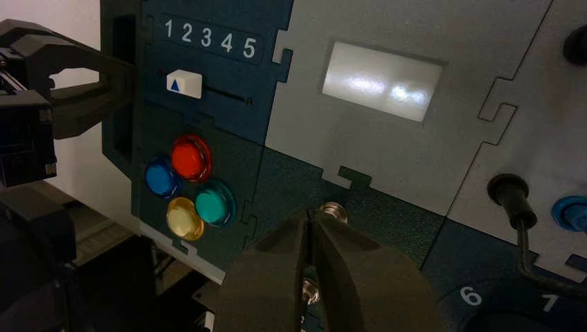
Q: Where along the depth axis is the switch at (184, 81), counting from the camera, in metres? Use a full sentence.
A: The estimated depth of the switch at (184, 81) from the camera is 0.171 m.
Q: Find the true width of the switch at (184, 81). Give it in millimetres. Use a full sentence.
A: The estimated width of the switch at (184, 81) is 20 mm.
